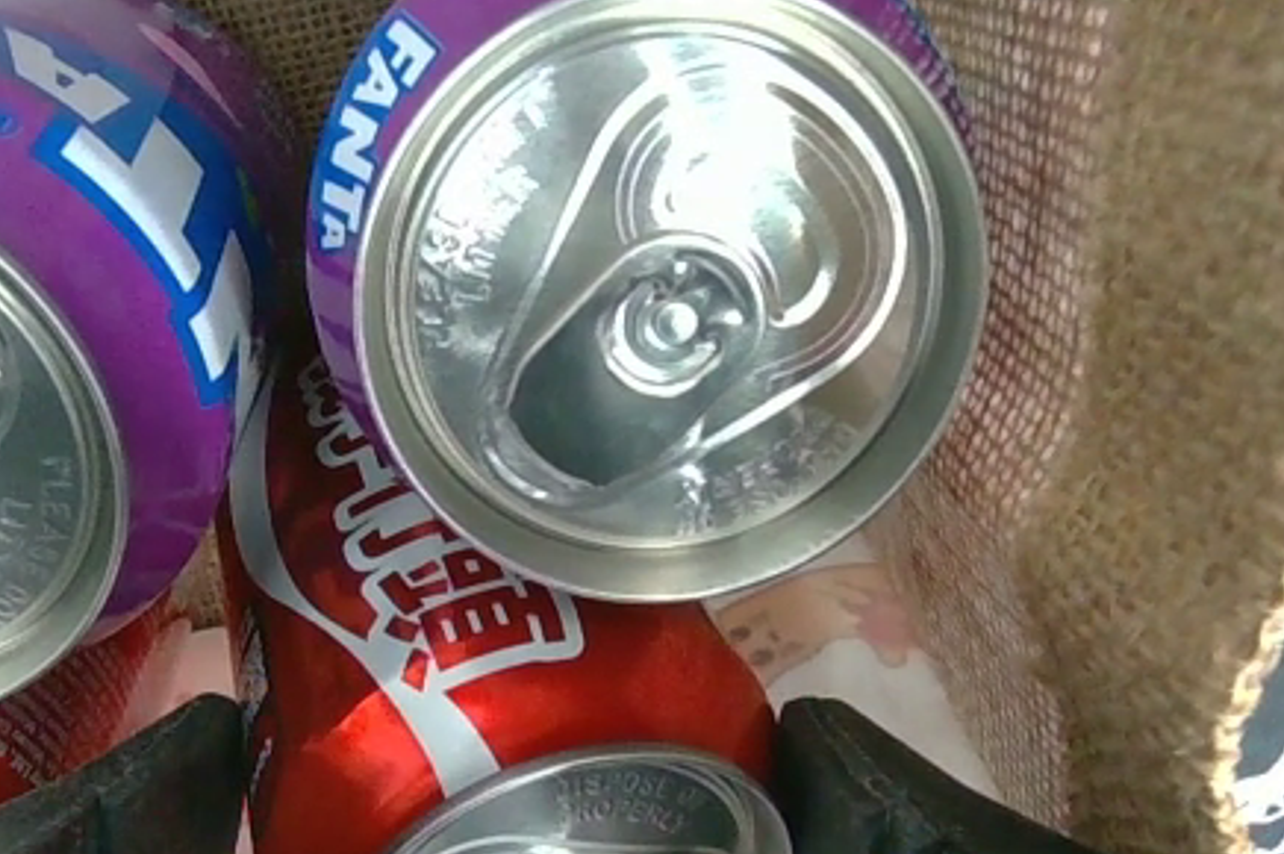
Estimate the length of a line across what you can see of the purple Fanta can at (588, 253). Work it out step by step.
True size ≈ 5.6 cm
Edges: (314, 299), (976, 188)
Size in the image = √((976 − 314)² + (299 − 188)²) = 671 px
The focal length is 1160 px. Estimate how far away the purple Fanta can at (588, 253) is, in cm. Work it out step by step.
Depth = focal length × true size / size in the image = 1160 × 5.6 / 671 = 9.7 cm
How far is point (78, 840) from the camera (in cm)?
9.6
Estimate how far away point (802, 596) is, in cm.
20.4
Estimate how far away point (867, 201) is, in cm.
9.4
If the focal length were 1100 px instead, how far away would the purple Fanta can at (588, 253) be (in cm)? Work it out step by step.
Depth = focal length × true size / size in the image = 1100 × 5.6 / 671 = 9.2 cm
